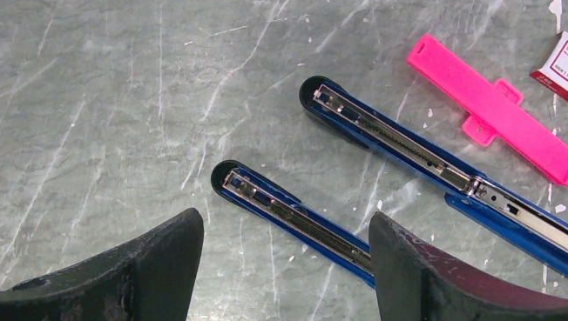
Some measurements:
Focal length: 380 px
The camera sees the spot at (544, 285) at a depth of 28.3 centimetres.
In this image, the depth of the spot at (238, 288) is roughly 29.0 centimetres.
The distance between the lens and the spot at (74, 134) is 30.0 centimetres.
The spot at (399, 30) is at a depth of 29.6 centimetres.
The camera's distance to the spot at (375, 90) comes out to 29.4 centimetres.
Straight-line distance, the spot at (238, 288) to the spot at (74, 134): 17.5 centimetres.
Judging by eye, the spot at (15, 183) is 29.9 centimetres from the camera.
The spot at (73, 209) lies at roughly 29.7 centimetres from the camera.
